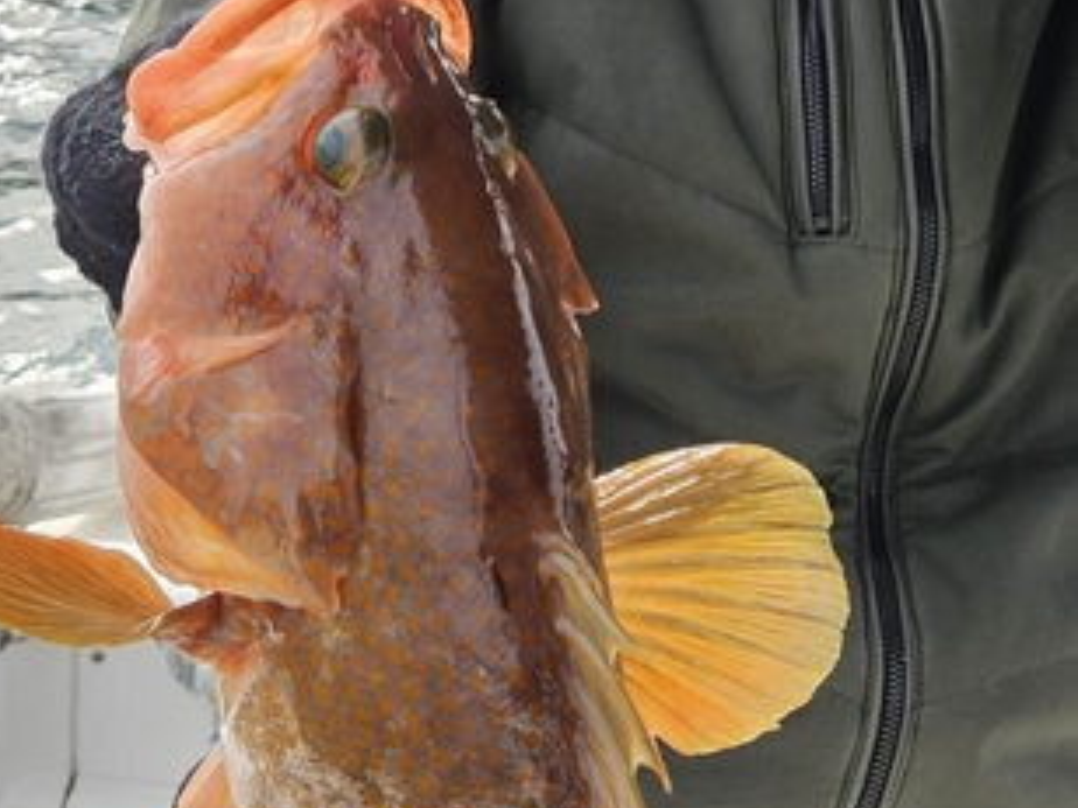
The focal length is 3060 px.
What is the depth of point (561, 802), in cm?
93.9
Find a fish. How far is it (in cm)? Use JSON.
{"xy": [439, 690], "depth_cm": 92.8}
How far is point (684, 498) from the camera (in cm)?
92.6
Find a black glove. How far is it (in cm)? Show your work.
Location: (99, 173)
Edge pixels: (85, 274), (145, 43)
Size in pixels = sqrt((145 - 85)**2 + (274 - 43)**2) = 239 px
Actual size ~ 8.1 cm
Distance = focal length * actual size / size in pixels = 3060 * 8.1 / 239 = 103.7 cm
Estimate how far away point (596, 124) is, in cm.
117.6
